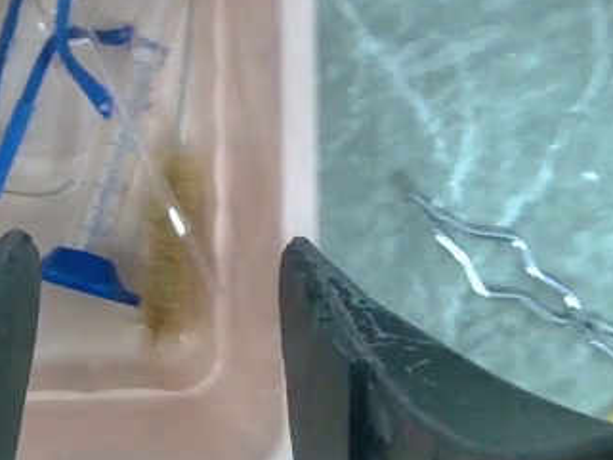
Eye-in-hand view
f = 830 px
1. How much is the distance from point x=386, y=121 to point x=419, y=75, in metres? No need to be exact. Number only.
0.03
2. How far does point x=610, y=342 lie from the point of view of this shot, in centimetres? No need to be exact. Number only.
45
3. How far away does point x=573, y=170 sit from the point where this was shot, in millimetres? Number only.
446
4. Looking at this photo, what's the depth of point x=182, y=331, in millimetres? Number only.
383
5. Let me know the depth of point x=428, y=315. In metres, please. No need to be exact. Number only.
0.43
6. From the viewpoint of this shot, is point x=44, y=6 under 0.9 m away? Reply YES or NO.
YES
